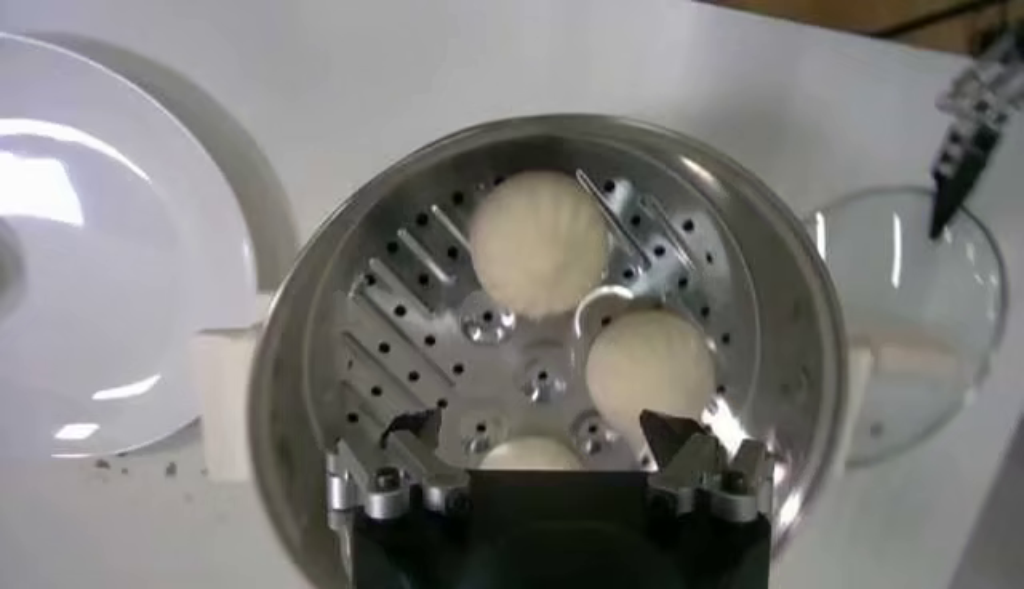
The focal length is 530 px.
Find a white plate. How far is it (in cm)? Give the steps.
Pixel: (130, 269)
Edge pixels: (127, 448), (128, 84)
Size in the image = √((128 - 127)² + (448 - 84)²) = 364 px
Physical size ≈ 29.7 cm
Distance = focal length × physical size / size in the image = 530 × 29.7 / 364 = 43.2 cm
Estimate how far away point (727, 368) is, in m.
0.341
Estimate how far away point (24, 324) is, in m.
0.416
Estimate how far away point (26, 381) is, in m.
0.428
